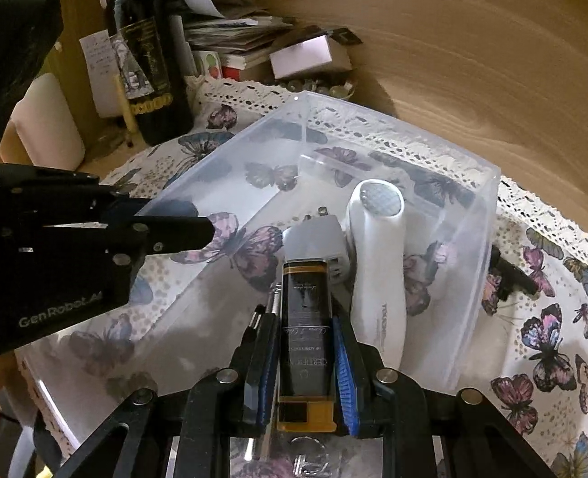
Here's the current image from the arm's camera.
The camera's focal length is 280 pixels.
| excess range of the point at x=104, y=163 relative to the point at x=358, y=192 | 11.8 centimetres |
| camera depth of the point at x=389, y=211 | 17.2 centimetres |
| measured depth of the point at x=301, y=60 | 25.9 centimetres |
| est. distance the black-and-gold box seen at x=306, y=331 to the point at x=358, y=192 | 10.8 centimetres |
| the black-and-gold box seen at x=306, y=331 observed depth | 10.7 centimetres |
| the point at x=79, y=371 range from camera | 13.4 centimetres |
| depth to the point at x=159, y=461 | 4.7 centimetres |
